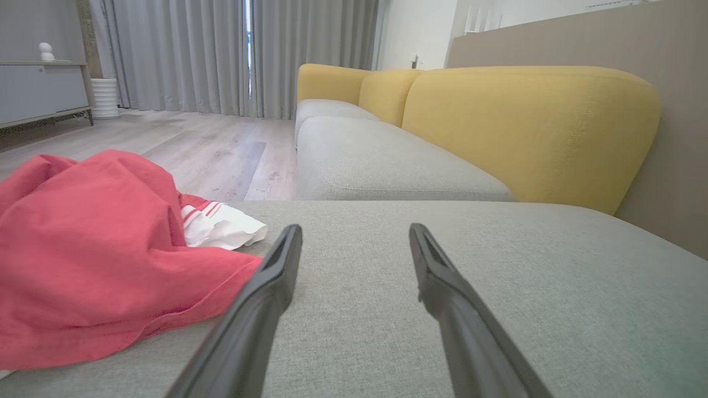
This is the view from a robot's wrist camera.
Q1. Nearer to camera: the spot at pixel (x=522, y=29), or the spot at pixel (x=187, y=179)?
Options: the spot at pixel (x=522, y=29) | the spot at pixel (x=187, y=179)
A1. the spot at pixel (x=522, y=29)

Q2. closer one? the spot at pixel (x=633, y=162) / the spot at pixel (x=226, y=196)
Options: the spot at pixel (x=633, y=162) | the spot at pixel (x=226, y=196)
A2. the spot at pixel (x=633, y=162)

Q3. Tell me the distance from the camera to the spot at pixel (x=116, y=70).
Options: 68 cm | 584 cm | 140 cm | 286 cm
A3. 286 cm

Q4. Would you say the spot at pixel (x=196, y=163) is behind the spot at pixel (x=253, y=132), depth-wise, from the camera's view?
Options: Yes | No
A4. No

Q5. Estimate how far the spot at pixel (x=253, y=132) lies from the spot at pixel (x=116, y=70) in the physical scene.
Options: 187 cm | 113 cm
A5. 187 cm

